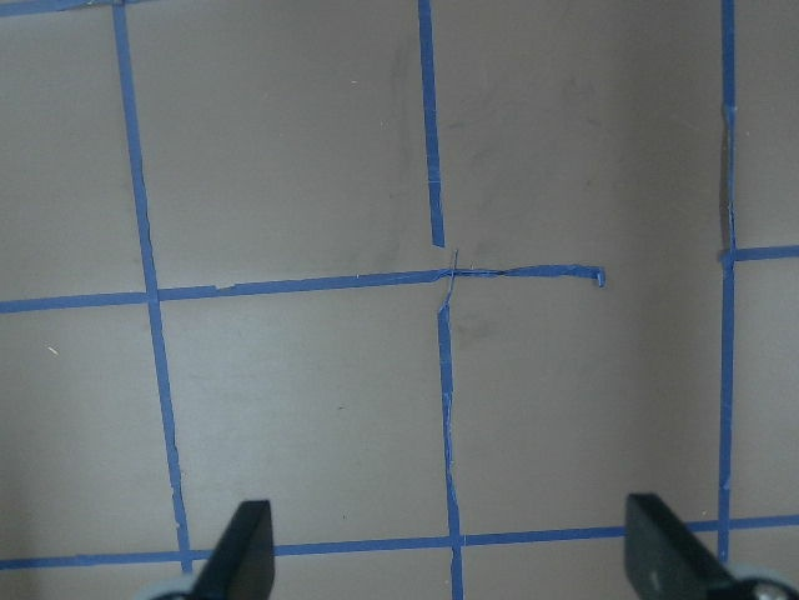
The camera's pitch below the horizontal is 82°.
